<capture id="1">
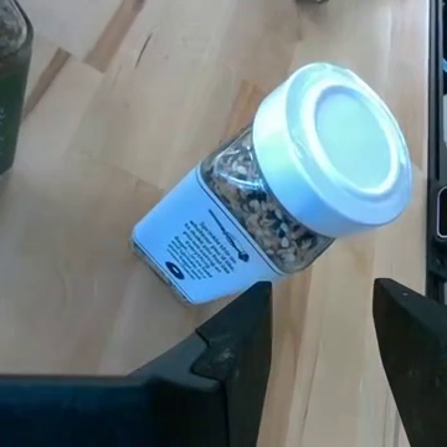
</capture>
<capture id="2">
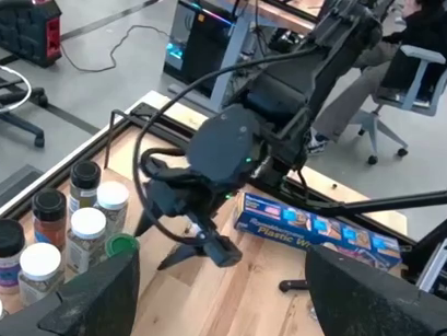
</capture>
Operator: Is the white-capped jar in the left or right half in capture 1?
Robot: right
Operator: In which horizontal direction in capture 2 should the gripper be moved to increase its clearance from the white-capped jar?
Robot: right
